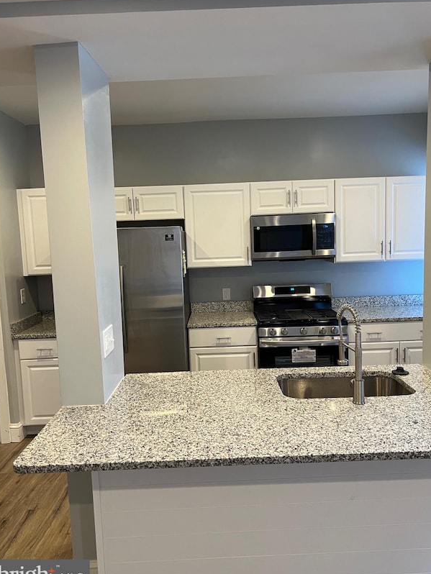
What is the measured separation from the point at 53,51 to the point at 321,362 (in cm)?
275

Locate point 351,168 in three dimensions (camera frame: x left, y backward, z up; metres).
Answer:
(-1.28, -3.98, 1.11)

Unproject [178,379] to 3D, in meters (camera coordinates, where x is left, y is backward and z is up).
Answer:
(0.19, -2.13, -0.46)

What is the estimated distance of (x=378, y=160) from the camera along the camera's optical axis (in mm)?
3951

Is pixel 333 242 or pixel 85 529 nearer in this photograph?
pixel 85 529

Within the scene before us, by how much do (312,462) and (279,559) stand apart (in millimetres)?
384

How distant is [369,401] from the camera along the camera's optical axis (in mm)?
1798

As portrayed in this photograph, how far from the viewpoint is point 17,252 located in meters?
3.60

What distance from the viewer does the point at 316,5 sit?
148cm

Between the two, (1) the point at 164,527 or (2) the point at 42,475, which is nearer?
(1) the point at 164,527

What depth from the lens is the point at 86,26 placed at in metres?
1.57

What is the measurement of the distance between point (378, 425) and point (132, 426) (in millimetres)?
912

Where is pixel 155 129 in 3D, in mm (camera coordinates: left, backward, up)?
(553, -3945, 1458)

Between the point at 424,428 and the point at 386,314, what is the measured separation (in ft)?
7.32

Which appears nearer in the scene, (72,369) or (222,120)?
(72,369)

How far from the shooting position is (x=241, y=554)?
1500mm

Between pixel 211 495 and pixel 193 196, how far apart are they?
105 inches

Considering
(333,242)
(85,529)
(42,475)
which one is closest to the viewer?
(85,529)

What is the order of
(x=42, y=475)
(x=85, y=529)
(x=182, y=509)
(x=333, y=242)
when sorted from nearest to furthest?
1. (x=182, y=509)
2. (x=85, y=529)
3. (x=42, y=475)
4. (x=333, y=242)

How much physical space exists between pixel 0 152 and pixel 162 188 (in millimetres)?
1321

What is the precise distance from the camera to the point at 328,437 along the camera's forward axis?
147 centimetres

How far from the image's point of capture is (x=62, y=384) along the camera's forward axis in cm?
185

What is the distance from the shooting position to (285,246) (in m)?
3.64
